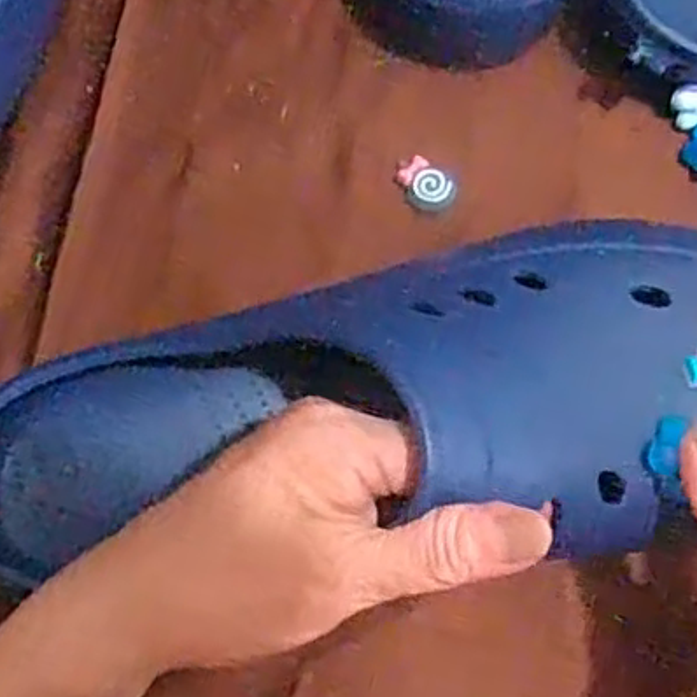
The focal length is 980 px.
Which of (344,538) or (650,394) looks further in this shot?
(650,394)

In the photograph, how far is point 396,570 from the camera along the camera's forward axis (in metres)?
0.25

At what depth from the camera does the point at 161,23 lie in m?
0.40

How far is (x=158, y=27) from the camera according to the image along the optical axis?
40.0cm

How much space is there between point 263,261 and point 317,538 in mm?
157

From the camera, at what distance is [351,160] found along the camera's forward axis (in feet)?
1.27

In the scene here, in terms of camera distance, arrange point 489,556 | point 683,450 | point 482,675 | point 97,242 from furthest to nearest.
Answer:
point 97,242
point 482,675
point 683,450
point 489,556

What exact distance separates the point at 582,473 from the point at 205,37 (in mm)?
237

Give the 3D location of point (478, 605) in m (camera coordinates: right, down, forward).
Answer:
(0.047, 0.093, 0.352)

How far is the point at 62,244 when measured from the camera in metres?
0.38

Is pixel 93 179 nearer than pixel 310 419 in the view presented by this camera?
No

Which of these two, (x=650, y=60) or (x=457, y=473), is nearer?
(x=457, y=473)

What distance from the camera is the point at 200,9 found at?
1.319ft

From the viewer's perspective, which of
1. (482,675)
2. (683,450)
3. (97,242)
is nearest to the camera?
(683,450)

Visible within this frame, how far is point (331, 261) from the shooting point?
38.2 cm

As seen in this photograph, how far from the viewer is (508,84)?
1.271ft

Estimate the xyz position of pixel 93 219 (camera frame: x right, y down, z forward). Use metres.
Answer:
(-0.099, -0.050, 0.384)

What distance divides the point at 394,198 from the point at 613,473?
0.15 meters

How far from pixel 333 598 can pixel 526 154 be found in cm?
21.1

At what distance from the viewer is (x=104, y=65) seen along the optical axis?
0.40 meters

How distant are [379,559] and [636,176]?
0.21 metres

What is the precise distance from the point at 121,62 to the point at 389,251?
133 mm

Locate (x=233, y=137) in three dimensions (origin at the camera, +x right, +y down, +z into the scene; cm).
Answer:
(-4.6, -8.4, 39.2)
